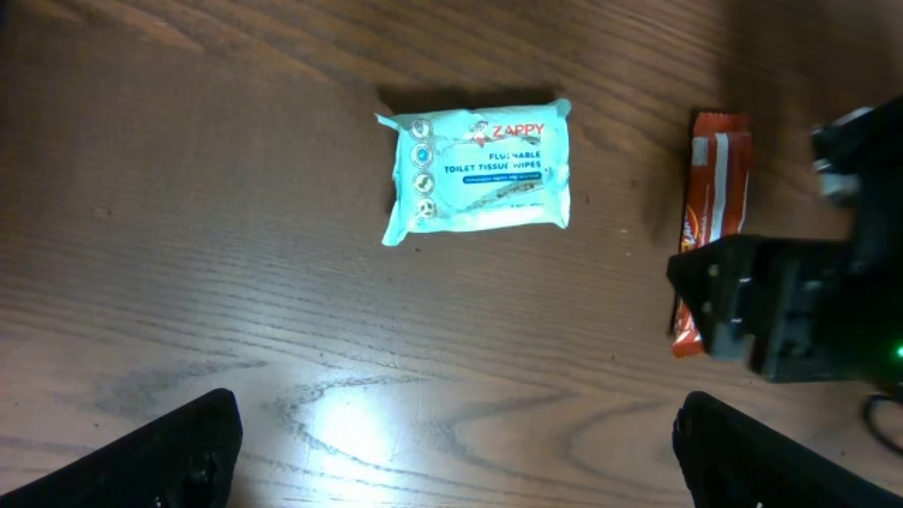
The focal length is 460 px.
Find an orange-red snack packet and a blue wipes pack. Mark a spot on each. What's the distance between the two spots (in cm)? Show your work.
Orange-red snack packet: at (723, 140), depth ≈ 33.9 cm
Blue wipes pack: at (481, 175), depth ≈ 27.5 cm
Gap across the image ≈ 18.8 cm
Depth gap = 33.9 - 27.5 = 6.4 cm
Distance = sqrt(gap across the image^2 + depth gap^2) = sqrt(18.8^2 + 6.4^2) = 19.9 cm
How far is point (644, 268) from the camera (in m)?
0.346
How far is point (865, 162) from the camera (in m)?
0.206
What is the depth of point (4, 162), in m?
0.250
